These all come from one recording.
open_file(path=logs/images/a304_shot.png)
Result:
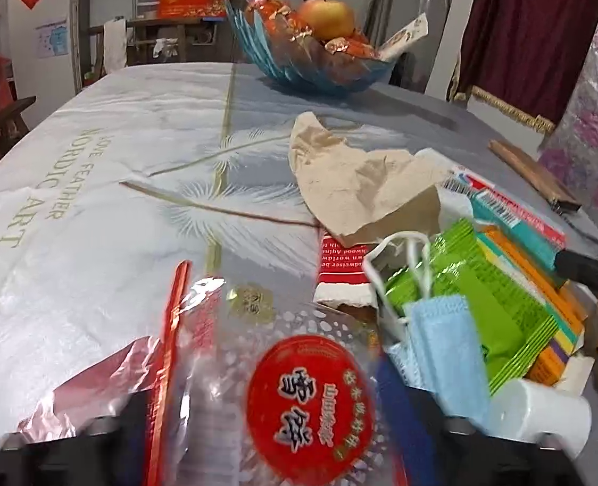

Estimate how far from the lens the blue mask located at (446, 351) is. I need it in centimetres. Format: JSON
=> {"estimate_cm": 11.1}
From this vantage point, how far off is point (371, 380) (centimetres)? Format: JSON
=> {"estimate_cm": 10.1}
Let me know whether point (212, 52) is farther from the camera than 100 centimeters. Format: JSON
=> {"estimate": true}
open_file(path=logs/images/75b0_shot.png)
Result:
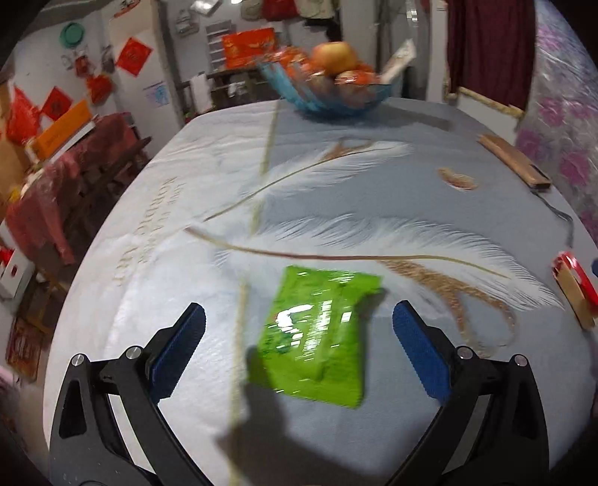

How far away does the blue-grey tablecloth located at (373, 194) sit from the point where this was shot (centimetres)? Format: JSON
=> {"estimate_cm": 22.6}
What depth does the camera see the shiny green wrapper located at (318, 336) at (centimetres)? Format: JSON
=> {"estimate_cm": 13.5}
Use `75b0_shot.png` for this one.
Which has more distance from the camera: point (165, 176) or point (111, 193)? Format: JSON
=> {"estimate": "point (111, 193)"}
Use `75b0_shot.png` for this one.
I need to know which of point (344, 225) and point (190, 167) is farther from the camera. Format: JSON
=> {"estimate": "point (190, 167)"}
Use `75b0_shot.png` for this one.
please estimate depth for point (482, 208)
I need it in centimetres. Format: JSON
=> {"estimate_cm": 20.0}
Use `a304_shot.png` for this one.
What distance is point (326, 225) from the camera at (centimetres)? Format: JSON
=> {"estimate_cm": 15.9}
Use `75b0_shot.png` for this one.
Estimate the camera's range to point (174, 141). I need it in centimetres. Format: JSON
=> {"estimate_cm": 41.9}
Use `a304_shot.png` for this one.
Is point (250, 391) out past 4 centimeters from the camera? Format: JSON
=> {"estimate": true}
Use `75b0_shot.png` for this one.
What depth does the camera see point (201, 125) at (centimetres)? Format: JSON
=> {"estimate_cm": 46.2}
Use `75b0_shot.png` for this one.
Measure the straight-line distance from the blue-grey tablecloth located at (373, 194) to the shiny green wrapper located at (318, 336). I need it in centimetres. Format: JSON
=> {"estimate_cm": 15.5}
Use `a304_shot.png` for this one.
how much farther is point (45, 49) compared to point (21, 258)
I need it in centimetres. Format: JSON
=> {"estimate_cm": 120.7}
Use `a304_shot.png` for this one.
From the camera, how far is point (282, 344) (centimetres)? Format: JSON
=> {"estimate_cm": 9.8}
